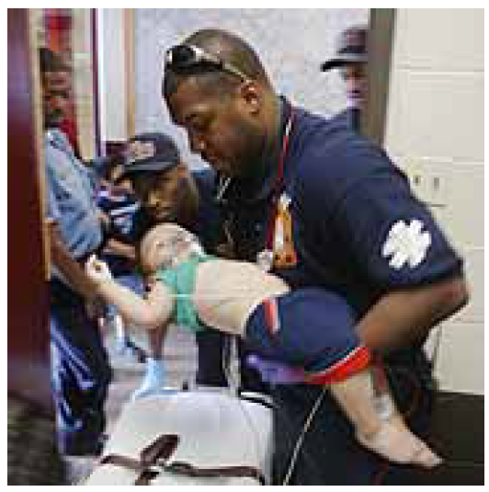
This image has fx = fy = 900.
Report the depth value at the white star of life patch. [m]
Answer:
1.39 meters
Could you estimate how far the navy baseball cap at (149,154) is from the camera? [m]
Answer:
1.50 meters
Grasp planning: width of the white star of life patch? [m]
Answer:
0.08 meters
